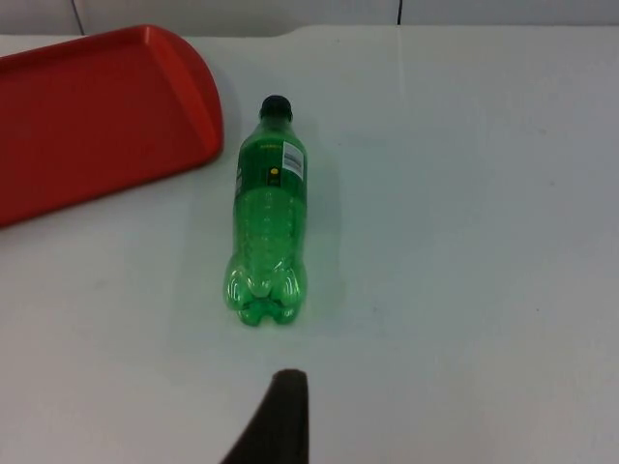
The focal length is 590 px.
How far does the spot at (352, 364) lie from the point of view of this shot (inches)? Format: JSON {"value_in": 17.1}
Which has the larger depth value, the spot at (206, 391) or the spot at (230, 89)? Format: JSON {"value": "spot at (230, 89)"}
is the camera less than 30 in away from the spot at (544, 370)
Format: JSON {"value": true}
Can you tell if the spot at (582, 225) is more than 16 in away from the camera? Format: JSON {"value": true}
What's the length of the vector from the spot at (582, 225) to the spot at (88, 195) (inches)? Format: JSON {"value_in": 17.2}
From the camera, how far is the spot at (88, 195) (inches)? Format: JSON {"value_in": 21.1}
